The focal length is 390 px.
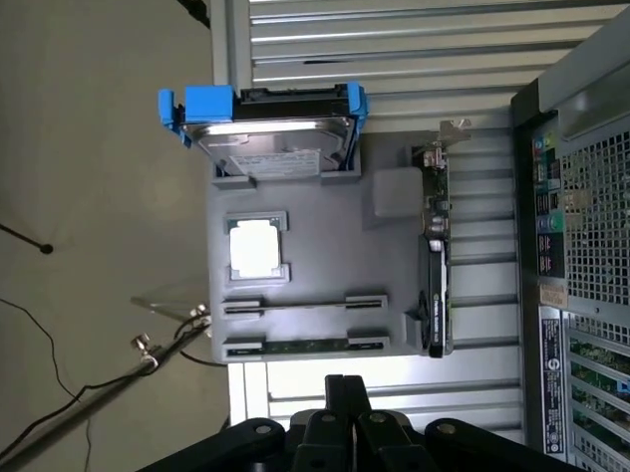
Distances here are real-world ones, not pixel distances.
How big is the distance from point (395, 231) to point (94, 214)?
3.789 feet

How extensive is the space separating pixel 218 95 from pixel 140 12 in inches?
52.16

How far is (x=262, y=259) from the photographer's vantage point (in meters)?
0.350

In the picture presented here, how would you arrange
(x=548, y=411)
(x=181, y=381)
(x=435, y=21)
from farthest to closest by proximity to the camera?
(x=181, y=381) → (x=435, y=21) → (x=548, y=411)

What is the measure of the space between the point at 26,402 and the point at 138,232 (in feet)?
2.078

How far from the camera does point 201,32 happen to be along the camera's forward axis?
1245 mm

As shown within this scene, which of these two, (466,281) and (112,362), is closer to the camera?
(466,281)

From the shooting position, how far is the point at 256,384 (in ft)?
1.199

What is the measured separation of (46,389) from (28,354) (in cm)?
12.6

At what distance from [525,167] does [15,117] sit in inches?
58.87

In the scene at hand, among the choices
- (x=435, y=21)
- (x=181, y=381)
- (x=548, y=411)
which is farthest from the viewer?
(x=181, y=381)

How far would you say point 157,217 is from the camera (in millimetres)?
1219

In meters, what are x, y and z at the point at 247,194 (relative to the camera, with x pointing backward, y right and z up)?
(-0.365, -0.062, 0.038)

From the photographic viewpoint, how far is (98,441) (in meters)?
1.183

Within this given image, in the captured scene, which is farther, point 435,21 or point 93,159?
point 93,159

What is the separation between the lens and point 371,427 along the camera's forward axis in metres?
0.101

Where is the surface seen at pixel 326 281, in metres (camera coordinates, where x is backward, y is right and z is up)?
(-0.361, 0.011, -0.042)

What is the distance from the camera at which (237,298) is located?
35.8 centimetres

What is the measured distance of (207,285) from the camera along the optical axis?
1.202m

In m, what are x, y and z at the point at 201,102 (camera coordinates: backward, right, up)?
(-0.214, -0.062, 0.073)

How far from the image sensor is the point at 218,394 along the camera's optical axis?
118.2 cm

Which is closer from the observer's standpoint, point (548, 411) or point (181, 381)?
point (548, 411)

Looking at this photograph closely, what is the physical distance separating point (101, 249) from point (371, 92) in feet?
3.676
